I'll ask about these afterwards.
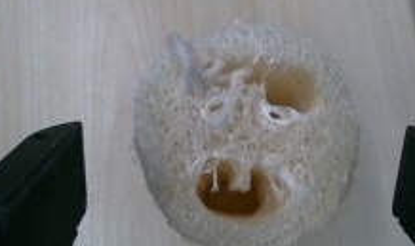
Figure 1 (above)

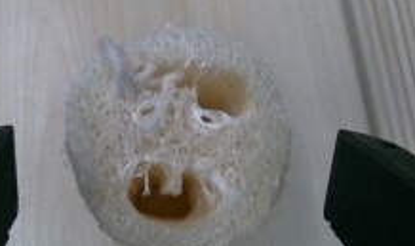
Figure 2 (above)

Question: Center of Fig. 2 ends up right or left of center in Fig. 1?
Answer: right

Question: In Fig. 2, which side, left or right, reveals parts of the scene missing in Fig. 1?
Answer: right

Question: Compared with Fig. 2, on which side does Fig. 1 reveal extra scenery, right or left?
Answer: left

